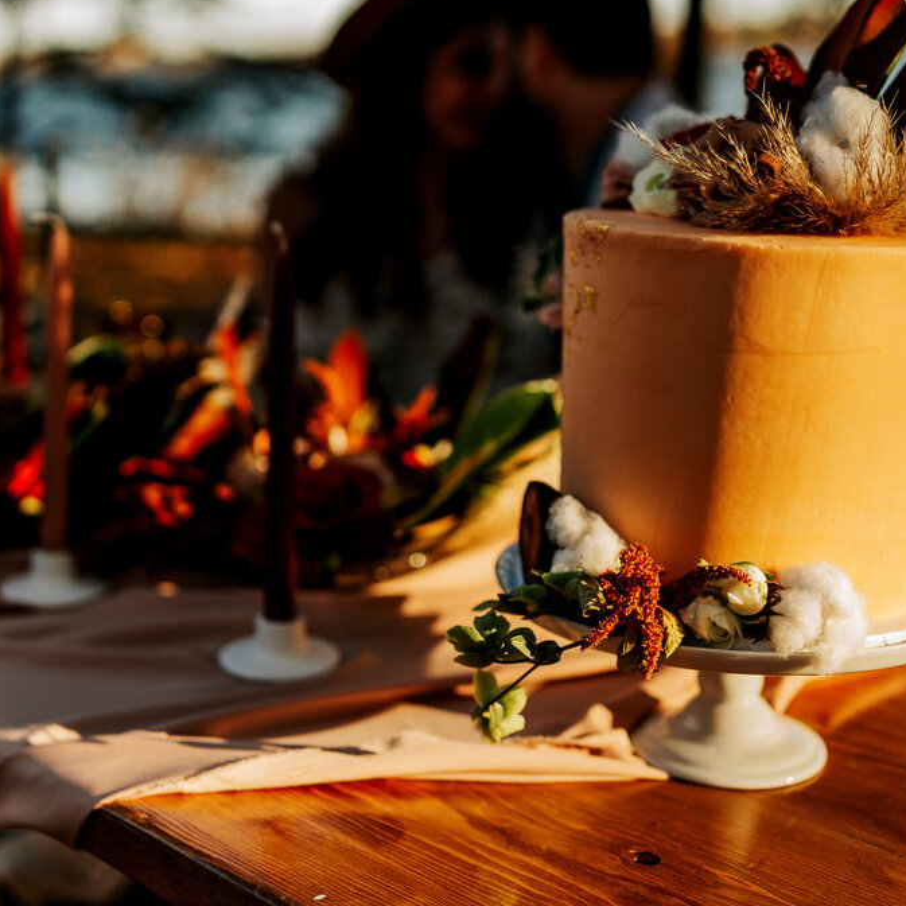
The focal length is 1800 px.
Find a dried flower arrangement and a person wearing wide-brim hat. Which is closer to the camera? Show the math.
Dried flower arrangement: at (641, 609), depth ≈ 76.0 cm
Person wearing wide-brim hat: at (438, 151), depth ≈ 212.2 cm
Compare the depths: 76.0 < 212.2
Closer: dried flower arrangement
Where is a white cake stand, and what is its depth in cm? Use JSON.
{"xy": [738, 700], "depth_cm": 88.5}
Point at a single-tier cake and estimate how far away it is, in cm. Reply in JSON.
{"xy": [768, 395], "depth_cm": 77.7}
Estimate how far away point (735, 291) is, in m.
0.768
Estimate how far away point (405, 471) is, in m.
1.031
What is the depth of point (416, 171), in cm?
213.2
